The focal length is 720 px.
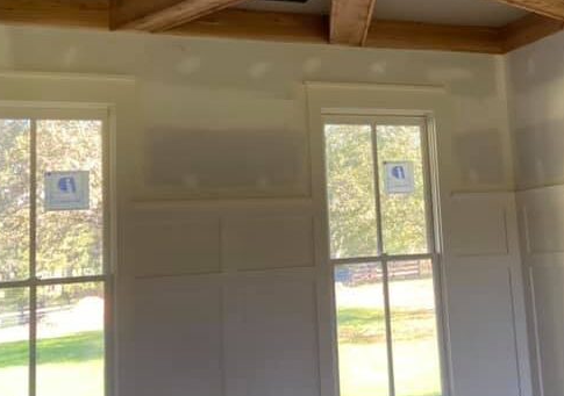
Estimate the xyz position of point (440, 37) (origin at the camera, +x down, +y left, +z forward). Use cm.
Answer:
(-108, -107, 475)

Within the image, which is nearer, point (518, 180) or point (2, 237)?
point (2, 237)

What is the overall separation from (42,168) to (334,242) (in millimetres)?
1735

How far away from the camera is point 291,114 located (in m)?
4.46

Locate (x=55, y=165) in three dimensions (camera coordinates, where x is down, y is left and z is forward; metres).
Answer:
(-0.18, 1.21, 4.04)

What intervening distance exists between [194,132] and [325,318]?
1.35 metres

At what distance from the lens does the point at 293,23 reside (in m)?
4.45

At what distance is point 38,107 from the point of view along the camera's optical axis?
4.03m

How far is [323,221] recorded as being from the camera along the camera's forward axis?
14.7 feet

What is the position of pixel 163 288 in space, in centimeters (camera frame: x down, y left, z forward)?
(49, 64, 410)

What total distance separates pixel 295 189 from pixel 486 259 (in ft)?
4.62

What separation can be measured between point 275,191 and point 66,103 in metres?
1.26

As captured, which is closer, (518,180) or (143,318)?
(143,318)

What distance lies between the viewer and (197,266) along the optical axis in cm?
418

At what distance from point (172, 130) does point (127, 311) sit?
103 cm

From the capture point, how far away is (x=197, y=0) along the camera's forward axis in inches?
142

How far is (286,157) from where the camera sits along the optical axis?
4421 millimetres

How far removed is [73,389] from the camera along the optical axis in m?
3.98

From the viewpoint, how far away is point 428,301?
4701 millimetres

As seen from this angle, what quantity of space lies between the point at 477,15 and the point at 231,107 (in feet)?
5.70
